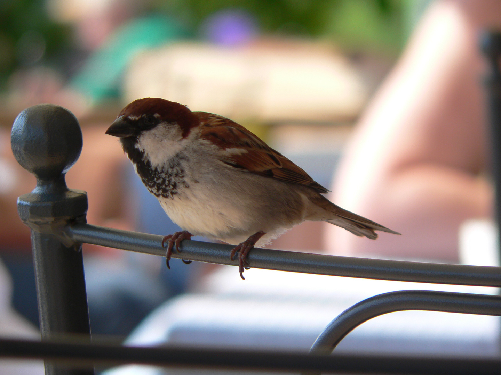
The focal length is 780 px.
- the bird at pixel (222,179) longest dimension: 15 cm
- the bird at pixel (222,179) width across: 8 cm
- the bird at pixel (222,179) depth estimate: 37 cm
